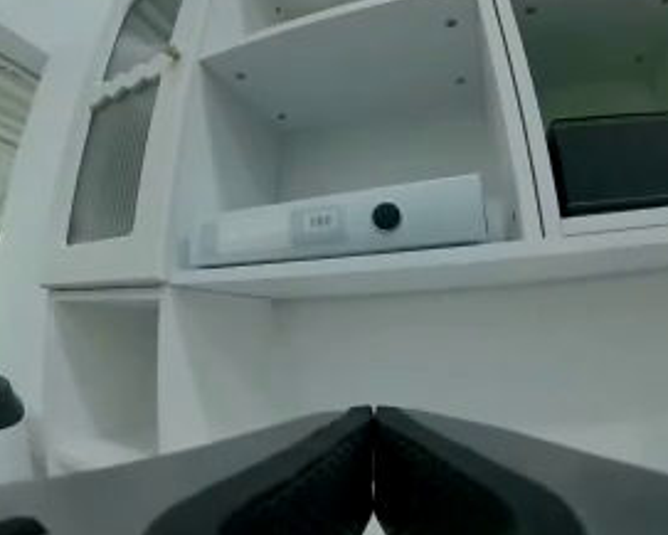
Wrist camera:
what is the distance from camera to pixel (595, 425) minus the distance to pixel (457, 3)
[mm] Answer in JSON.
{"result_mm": 66}
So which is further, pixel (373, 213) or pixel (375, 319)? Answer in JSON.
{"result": "pixel (375, 319)"}
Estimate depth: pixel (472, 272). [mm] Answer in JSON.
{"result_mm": 356}
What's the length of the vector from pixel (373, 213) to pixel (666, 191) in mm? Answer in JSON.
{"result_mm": 267}
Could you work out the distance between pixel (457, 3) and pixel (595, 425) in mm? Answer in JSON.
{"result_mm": 596}
